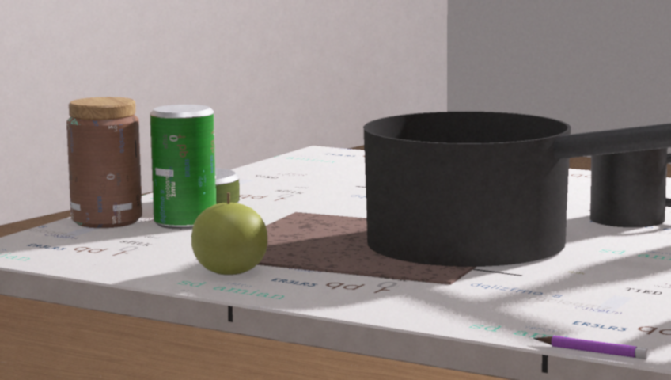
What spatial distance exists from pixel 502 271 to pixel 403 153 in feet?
0.461

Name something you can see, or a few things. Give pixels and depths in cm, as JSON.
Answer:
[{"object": "pot", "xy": [478, 184], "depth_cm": 139.1}, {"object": "can", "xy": [182, 164], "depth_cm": 156.8}]

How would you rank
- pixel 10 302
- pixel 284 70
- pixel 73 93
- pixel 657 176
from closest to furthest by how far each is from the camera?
pixel 657 176 → pixel 10 302 → pixel 73 93 → pixel 284 70

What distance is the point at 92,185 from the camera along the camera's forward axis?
5.183 feet

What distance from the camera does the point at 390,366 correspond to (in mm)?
3511

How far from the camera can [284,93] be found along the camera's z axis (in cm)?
602.0

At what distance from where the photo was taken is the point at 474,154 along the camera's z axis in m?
1.385

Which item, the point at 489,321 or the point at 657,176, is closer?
the point at 489,321

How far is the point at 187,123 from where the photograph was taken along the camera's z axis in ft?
5.119

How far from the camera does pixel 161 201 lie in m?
1.584

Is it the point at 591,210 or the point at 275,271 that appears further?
the point at 591,210

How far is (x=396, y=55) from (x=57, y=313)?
2902 millimetres

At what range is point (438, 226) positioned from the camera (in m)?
1.405

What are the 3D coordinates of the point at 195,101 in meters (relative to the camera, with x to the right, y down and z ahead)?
(-0.517, -0.325, 5.641)

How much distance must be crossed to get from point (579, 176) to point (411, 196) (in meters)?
0.487

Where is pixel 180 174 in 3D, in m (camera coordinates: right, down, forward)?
(-0.159, -0.016, 1.570)

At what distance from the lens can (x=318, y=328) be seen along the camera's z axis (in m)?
1.264

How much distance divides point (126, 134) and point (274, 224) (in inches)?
7.06
